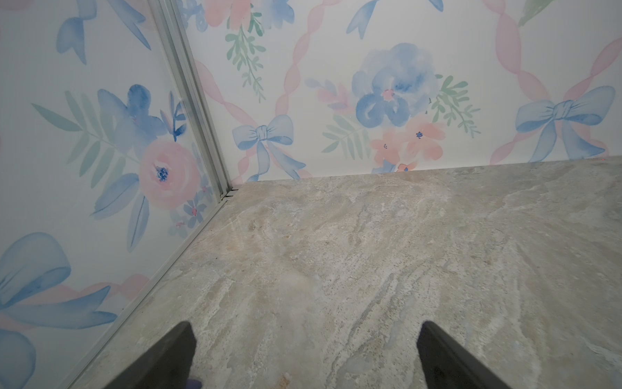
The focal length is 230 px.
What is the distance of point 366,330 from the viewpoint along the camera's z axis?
0.697 feet

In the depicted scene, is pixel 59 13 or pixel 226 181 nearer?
pixel 59 13

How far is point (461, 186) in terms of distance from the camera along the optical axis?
399mm

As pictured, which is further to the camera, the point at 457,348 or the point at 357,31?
the point at 357,31

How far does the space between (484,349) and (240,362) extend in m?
0.20

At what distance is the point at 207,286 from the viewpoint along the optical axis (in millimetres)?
286

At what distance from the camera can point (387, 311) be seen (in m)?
0.23

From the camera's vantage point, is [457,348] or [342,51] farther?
[342,51]

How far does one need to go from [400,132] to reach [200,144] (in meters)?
0.43

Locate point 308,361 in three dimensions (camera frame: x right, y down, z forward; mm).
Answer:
(-2, 134, 196)

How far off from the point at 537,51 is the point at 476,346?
47.1cm

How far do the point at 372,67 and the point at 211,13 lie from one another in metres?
0.31

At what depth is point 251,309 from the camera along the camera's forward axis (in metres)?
0.25

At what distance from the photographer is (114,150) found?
0.34 metres

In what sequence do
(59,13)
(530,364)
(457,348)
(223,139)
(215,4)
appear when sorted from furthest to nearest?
(223,139)
(215,4)
(59,13)
(530,364)
(457,348)

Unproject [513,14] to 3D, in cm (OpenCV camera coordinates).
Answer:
(32.6, -27.1, 38.5)

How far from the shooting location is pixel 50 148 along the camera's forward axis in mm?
267

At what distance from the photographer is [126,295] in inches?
13.25

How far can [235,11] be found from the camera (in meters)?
0.43

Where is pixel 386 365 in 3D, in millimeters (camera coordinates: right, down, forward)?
(61, 129, 186)

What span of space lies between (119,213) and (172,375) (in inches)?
13.87

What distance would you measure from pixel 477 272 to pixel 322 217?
0.688 feet

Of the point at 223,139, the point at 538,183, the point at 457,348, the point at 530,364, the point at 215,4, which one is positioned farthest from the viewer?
the point at 223,139
